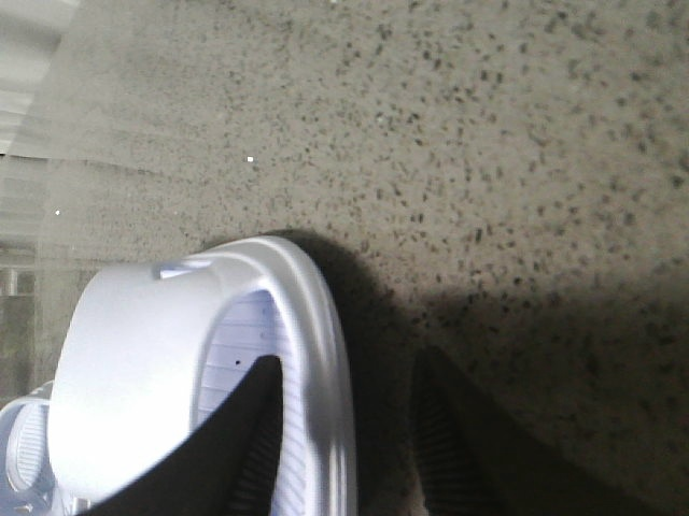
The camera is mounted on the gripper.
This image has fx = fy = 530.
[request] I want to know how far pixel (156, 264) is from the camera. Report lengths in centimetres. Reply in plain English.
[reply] Looking through the camera, pixel (156, 264) is about 19.9 centimetres away.
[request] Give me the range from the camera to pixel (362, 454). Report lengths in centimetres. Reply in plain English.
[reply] The distance from the camera to pixel (362, 454) is 15.7 centimetres.
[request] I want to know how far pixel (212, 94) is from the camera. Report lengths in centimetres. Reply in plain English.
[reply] Looking through the camera, pixel (212, 94) is about 25.5 centimetres away.
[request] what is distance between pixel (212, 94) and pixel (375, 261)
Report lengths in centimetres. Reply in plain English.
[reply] In the real scene, pixel (212, 94) and pixel (375, 261) are separated by 14.5 centimetres, point to point.
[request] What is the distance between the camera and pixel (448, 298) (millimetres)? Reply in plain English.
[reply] The range from the camera to pixel (448, 298) is 136 millimetres.
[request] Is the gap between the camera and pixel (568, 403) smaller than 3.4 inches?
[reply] no
